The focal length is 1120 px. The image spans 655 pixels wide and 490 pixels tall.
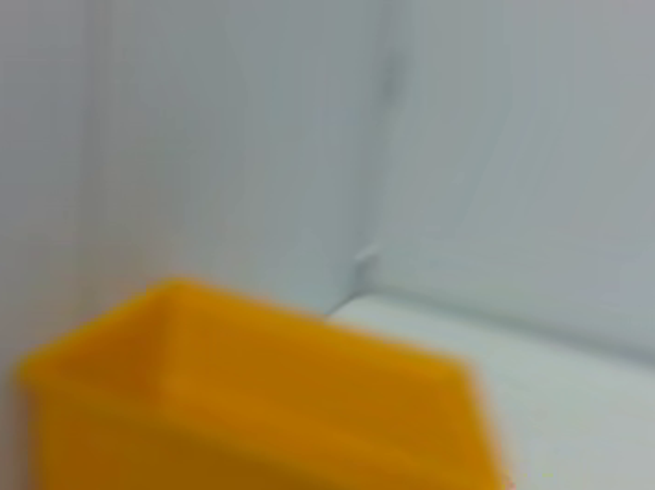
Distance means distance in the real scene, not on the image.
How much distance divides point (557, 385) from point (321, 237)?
216 mm

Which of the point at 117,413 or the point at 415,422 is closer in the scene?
the point at 117,413

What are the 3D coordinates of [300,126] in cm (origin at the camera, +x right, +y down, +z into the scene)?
(-1.9, -8.4, 80.5)

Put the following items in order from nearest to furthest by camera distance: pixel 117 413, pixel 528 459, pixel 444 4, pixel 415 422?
pixel 117 413 → pixel 415 422 → pixel 528 459 → pixel 444 4

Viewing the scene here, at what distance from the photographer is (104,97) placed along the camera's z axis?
1.859 ft

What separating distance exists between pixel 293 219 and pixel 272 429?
249mm

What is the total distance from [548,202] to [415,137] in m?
0.115

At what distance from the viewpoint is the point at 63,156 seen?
0.546 meters

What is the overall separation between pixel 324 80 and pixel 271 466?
1.342 ft

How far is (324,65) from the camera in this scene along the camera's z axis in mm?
816

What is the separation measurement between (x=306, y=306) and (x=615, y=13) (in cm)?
31.1

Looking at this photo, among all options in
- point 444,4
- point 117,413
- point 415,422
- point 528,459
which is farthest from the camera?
point 444,4

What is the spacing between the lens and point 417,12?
0.872 metres

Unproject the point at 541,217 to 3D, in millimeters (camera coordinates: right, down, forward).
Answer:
(164, -21, 888)

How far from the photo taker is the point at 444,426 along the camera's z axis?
58.6 cm

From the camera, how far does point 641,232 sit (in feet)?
2.831

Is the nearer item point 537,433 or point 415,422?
point 415,422

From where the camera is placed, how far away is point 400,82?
35.21 inches

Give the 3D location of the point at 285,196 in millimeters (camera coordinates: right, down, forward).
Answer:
(-30, -35, 820)

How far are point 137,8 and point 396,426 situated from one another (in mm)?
254

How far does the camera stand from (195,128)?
2.175ft

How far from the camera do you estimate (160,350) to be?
0.650 metres

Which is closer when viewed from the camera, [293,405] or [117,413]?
[117,413]
